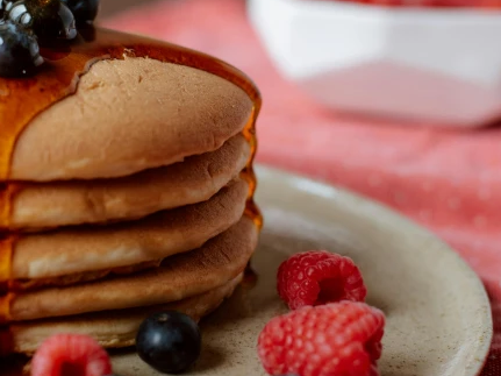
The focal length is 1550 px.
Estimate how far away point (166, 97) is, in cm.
35.3
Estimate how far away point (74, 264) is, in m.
0.337
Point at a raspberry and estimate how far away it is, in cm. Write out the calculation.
Pixel: (327, 347)
Edges: (258, 343), (380, 350)
Size in the image = √((380 − 258)² + (350 − 343)²) = 122 px
True size ≈ 2.6 cm
Distance = focal length × true size / size in the image = 1550 × 2.6 / 122 = 33.0 cm
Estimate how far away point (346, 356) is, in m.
0.321
